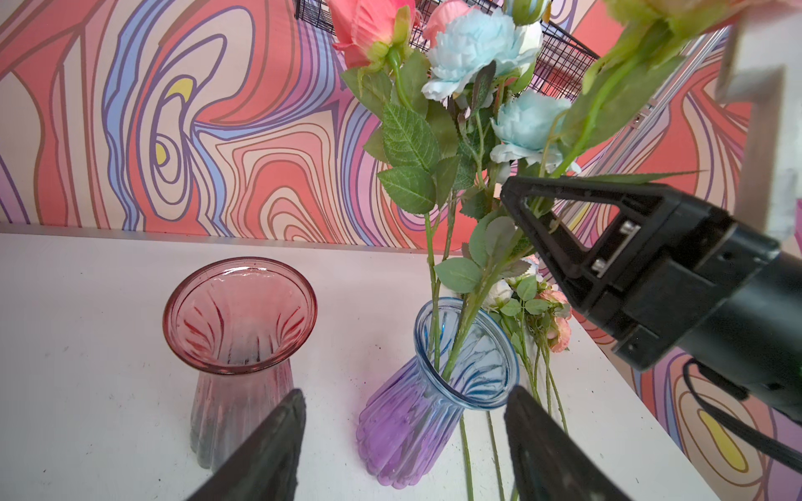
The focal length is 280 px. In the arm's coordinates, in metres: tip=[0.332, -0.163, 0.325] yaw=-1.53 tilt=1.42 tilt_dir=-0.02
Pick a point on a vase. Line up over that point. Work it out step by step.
Vase: pixel (410, 414)
Going straight down, the gripper lands: below the image
Error right in the image ~ 0.078 m
Error up in the image ~ 0.088 m
Image right, in the arm's axes = (cos(yaw), sin(yaw)) = (cos(-1.53), sin(-1.53)) = (0.041, -0.999)
Image up, in the arm's axes = (-sin(yaw), cos(yaw)) = (0.999, 0.041)
Move = error right * image right + error up * image up = 0.078 * (0.041, -0.999) + 0.088 * (0.999, 0.041) = (0.091, -0.074) m
Goal = tip + move = (0.332, -0.163) + (0.091, -0.074) = (0.423, -0.237) m
Distance to move = sqrt(0.091**2 + (-0.074)**2) = 0.117 m
Already lined up (within 0.02 m)? 0.117 >= 0.02, so no
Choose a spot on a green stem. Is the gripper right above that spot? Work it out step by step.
Green stem: pixel (466, 454)
Going straight down, the gripper lands: below the image
Error right in the image ~ 0.212 m
Error up in the image ~ 0.111 m
Image right, in the arm's axes = (cos(yaw), sin(yaw)) = (cos(-1.53), sin(-1.53)) = (0.041, -0.999)
Image up, in the arm's axes = (-sin(yaw), cos(yaw)) = (0.999, 0.041)
Move = error right * image right + error up * image up = 0.212 * (0.041, -0.999) + 0.111 * (0.999, 0.041) = (0.120, -0.207) m
Goal = tip + move = (0.332, -0.163) + (0.120, -0.207) = (0.452, -0.370) m
Distance to move = sqrt(0.120**2 + (-0.207)**2) = 0.239 m
Lined up (within 0.02 m)? 0.239 >= 0.02, so no
